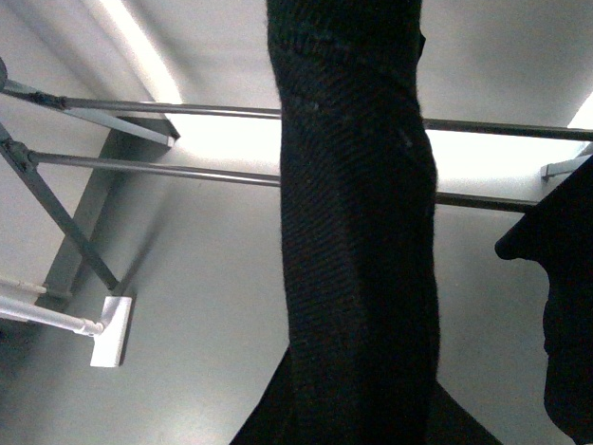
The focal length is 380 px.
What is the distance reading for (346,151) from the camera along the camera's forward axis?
0.201ft

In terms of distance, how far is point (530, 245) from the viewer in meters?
0.771

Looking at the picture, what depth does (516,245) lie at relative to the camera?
2.581ft

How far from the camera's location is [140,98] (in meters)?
1.469

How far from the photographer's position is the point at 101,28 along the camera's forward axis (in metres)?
1.157

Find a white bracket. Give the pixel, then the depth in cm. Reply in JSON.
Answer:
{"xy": [108, 343], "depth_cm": 133.2}

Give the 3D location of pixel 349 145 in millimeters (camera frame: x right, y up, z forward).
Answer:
(9, 12, 61)

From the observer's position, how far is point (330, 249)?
0.205 ft

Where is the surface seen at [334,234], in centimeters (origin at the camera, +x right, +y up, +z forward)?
(0.6, -0.2, 6.2)

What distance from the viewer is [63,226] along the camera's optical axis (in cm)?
112.4

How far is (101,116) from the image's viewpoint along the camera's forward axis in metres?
1.232
